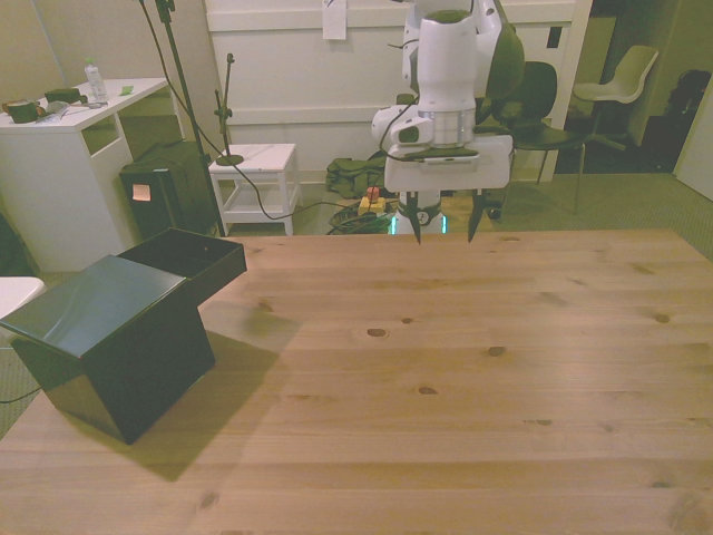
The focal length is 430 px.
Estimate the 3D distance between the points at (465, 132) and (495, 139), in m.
0.056
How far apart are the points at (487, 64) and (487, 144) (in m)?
0.124
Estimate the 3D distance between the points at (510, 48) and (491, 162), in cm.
17.0
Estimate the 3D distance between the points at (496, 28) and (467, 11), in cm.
12.7
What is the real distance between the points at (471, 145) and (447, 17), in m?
0.179
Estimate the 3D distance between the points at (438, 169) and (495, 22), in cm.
26.1
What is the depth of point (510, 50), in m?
0.655
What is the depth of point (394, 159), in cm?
68.3
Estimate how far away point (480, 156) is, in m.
0.673
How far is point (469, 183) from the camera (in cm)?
69.1
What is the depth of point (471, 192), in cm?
70.4
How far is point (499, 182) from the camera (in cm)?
68.4
